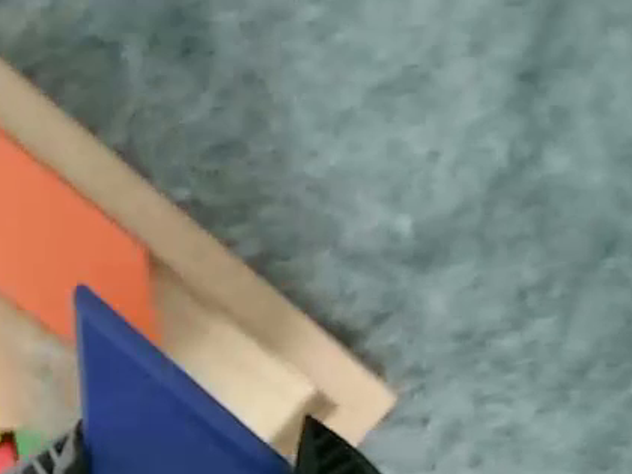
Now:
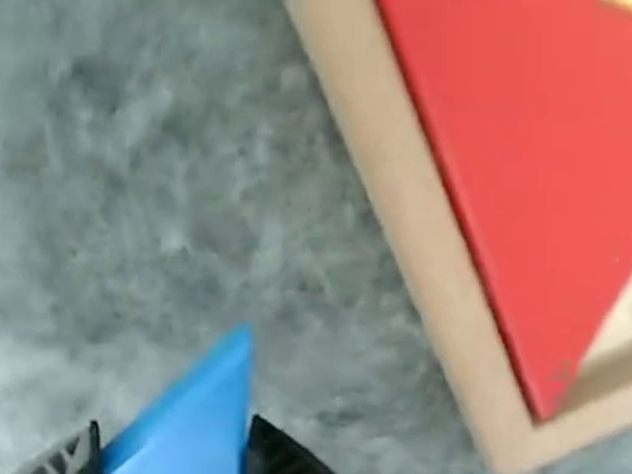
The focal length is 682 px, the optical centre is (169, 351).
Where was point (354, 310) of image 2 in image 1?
out of view
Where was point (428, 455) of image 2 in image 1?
out of view
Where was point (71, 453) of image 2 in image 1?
on the gripper
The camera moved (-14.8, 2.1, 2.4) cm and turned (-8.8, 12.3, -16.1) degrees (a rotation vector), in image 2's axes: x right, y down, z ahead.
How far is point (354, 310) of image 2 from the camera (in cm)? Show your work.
In image 1: out of view, so can't triangulate
Depth by eye: about 13.8 cm
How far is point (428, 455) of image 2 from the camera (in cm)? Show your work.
In image 1: out of view, so can't triangulate
Depth by eye: about 15.2 cm
